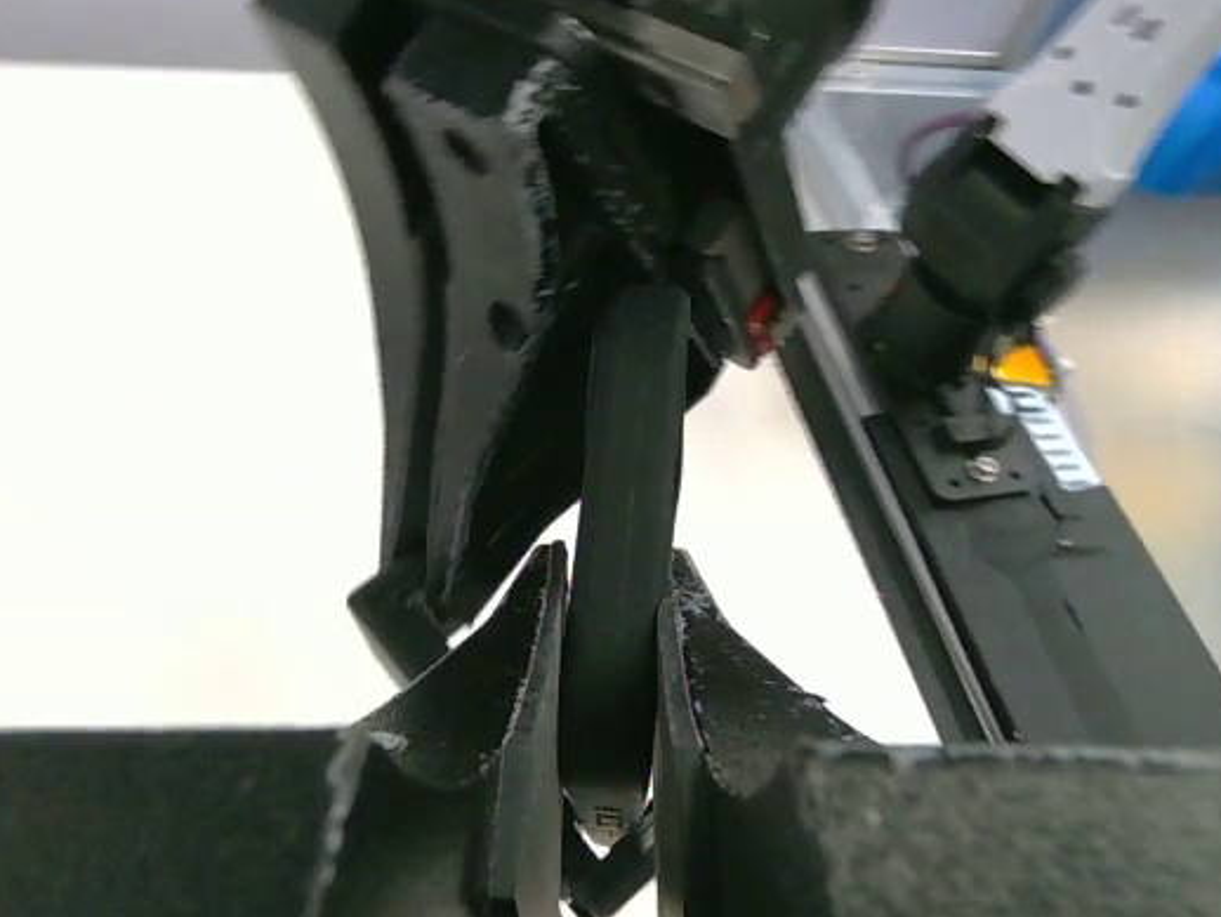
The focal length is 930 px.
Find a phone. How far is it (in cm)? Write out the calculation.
Pixel: (628, 470)
Edges: (599, 836), (646, 286)
Size in the image = sqrt((646 - 599)**2 + (836 - 286)**2) = 552 px
Actual size ~ 7.6 cm
Depth = focal length * actual size / size in the image = 930 * 7.6 / 552 = 12.8 cm
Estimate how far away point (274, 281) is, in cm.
45.3
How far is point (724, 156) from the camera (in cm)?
13.7
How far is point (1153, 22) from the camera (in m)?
0.38
